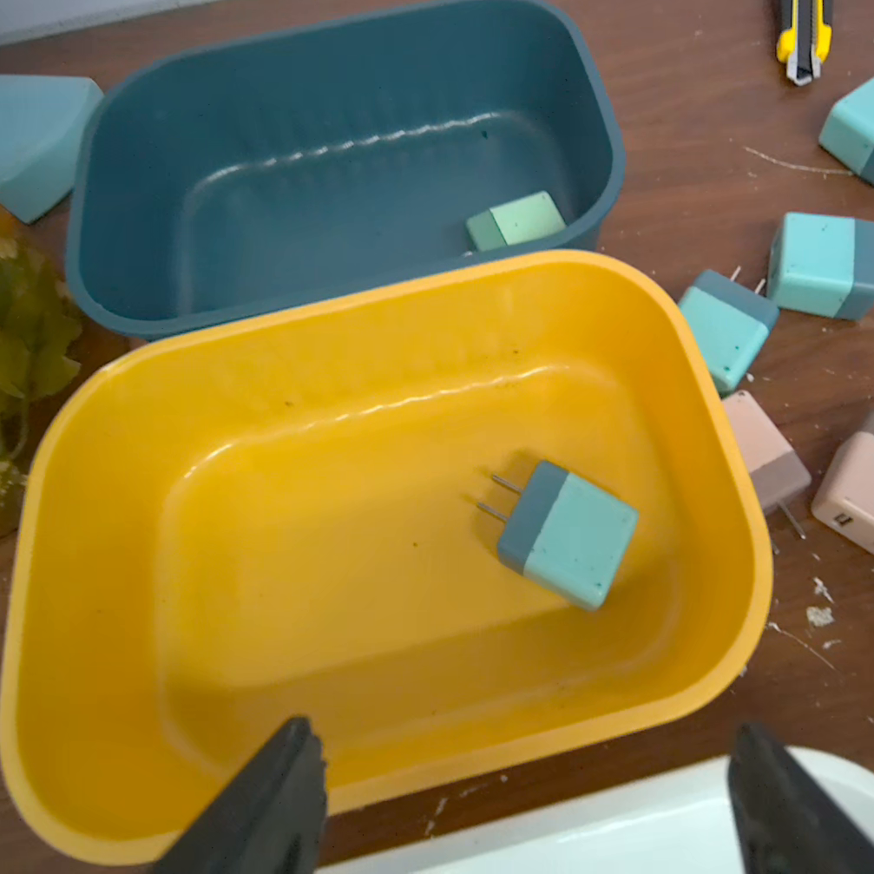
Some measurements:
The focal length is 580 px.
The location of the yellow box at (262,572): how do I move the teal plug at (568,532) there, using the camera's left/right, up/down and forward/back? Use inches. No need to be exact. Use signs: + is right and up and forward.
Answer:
(-5, -1, 1)
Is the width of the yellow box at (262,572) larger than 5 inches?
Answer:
Yes
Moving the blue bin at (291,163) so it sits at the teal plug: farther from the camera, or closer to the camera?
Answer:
closer
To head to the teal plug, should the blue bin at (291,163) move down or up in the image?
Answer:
down
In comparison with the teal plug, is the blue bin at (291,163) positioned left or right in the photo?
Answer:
left
